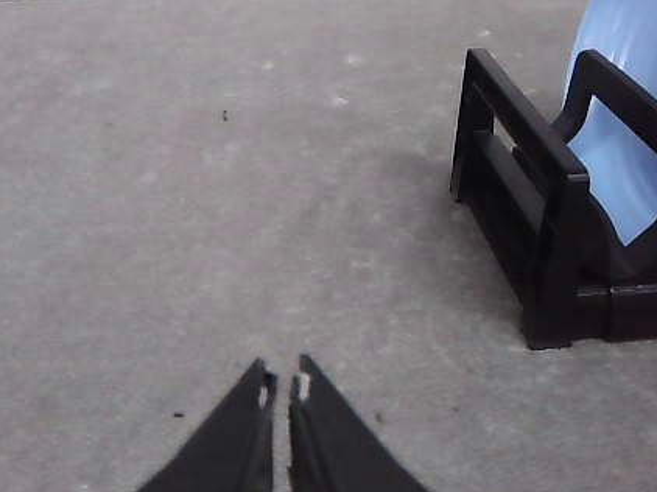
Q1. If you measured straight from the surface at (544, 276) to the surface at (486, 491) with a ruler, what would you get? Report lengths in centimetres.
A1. 8.2 centimeters.

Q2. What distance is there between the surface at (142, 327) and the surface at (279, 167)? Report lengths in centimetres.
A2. 14.2 centimeters.

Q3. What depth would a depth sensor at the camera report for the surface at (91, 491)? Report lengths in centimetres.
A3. 23.7 centimeters.

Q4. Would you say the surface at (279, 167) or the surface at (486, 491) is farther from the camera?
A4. The surface at (279, 167).

